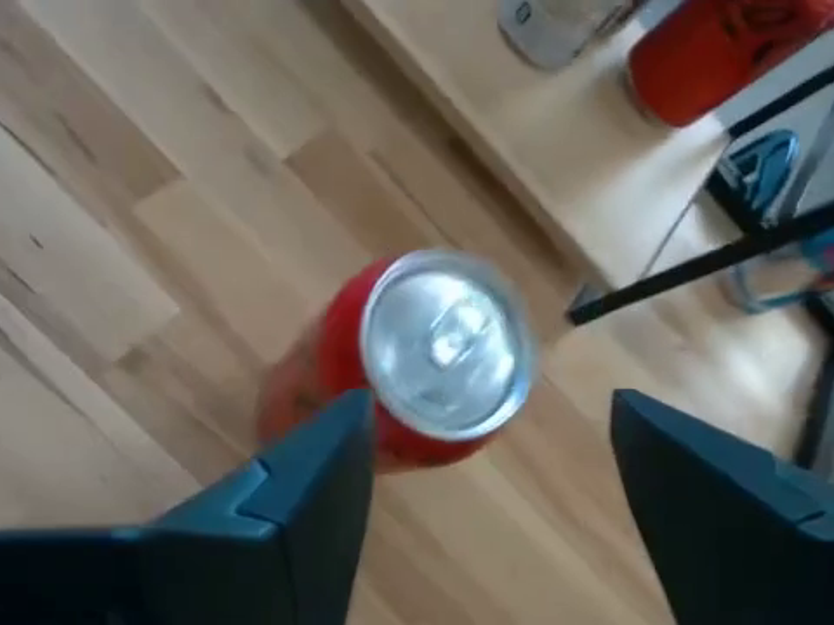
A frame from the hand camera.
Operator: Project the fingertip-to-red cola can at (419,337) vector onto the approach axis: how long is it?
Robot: ~4.7 cm
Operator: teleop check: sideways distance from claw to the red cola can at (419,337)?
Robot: left: 2.0 cm
